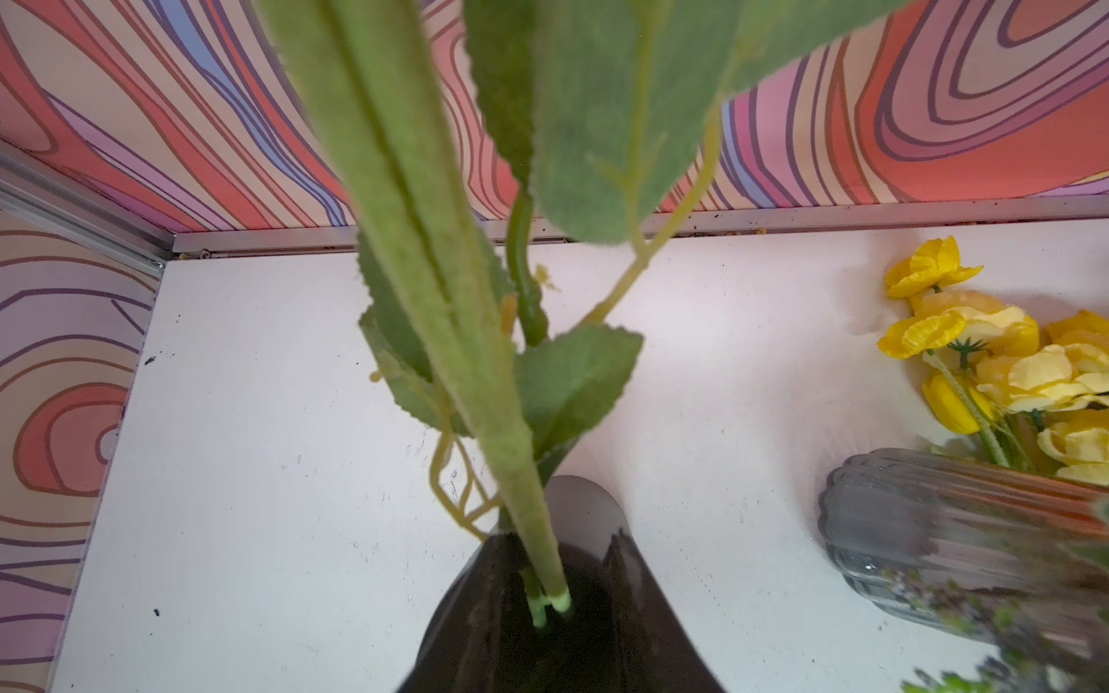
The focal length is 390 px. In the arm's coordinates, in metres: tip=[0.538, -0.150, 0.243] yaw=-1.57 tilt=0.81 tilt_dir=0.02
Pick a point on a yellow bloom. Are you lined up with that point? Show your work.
Yellow bloom: at (933, 268)
Going straight down, the gripper lands at: (562, 509)
Offset right in the picture ≈ 0.299 m
Offset up in the picture ≈ 0.170 m
Picture right, in the arm's axes = (cos(yaw), sin(yaw)) = (cos(-1.57), sin(-1.57)) = (0.001, -1.000)
Picture up, in the arm's axes = (-sin(yaw), cos(yaw)) = (1.000, 0.001)
Move = offset right · picture right + offset up · picture up = 0.299 · (0.001, -1.000) + 0.170 · (1.000, 0.001) = (0.170, -0.299) m
Target = tip + move = (0.538, -0.150) + (0.170, -0.299) = (0.708, -0.449) m
Length of the move = √(0.170² + (-0.299)²) = 0.344 m
Lined up (within 0.02 m)? 0.344 ≥ 0.02, so no
